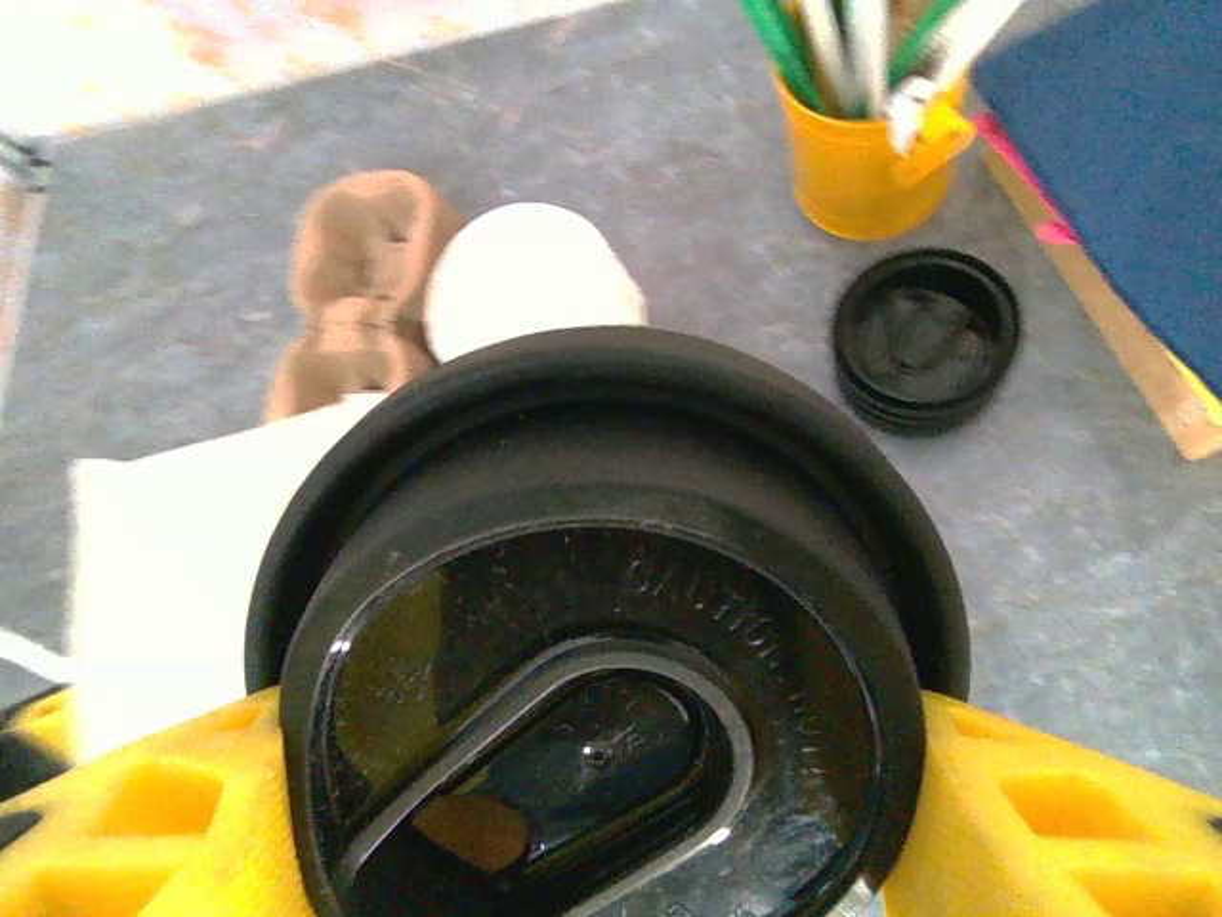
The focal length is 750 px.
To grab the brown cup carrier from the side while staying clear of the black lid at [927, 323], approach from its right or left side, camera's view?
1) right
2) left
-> 2) left
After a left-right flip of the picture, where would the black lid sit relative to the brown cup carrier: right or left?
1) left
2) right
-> 1) left
